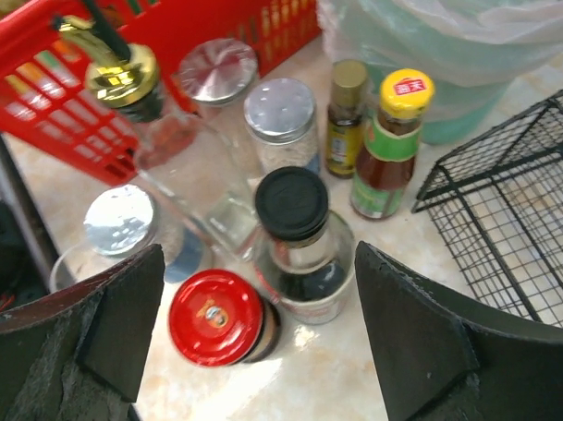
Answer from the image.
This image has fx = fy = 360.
Question: Would it be wrong to say the small bottle at (385,160) is in the right half of the picture?
Answer: no

Question: If the small bottle at (385,160) is struck on the side facing away from the red-lidded jar at (224,324), which way does it get knocked from the camera's view, left or right?
Answer: left

